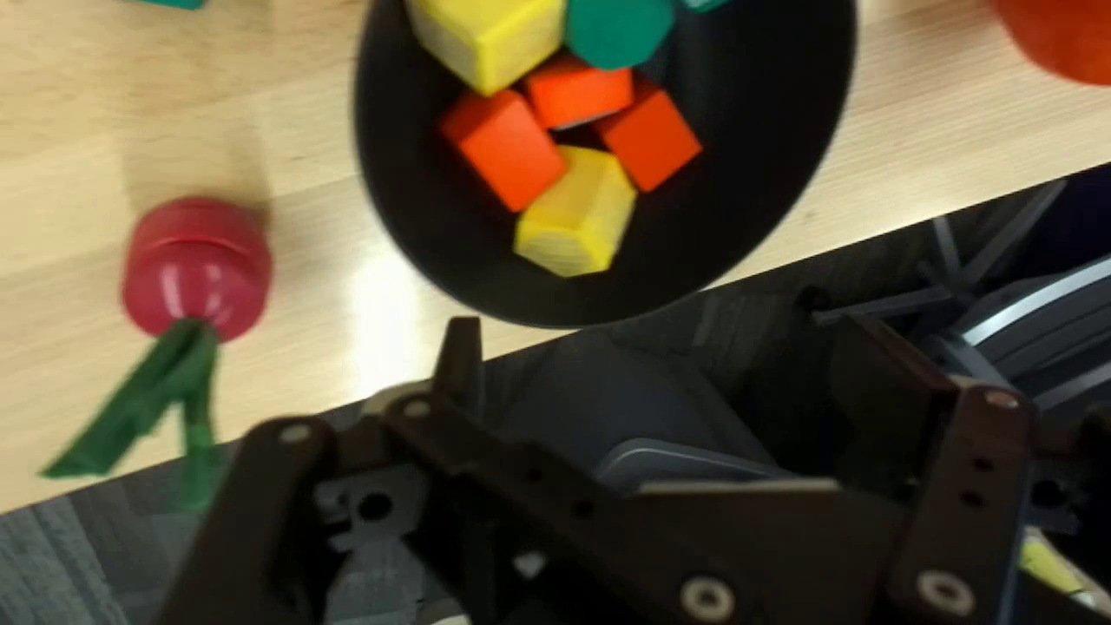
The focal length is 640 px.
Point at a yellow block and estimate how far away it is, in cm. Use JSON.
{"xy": [573, 224], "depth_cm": 24.1}
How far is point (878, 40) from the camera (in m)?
0.289
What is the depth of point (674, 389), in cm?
154.1
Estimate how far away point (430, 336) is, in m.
0.331
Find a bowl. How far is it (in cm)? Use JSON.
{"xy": [750, 63], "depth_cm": 25.3}
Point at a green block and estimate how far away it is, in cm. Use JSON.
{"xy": [614, 33], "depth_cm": 21.8}
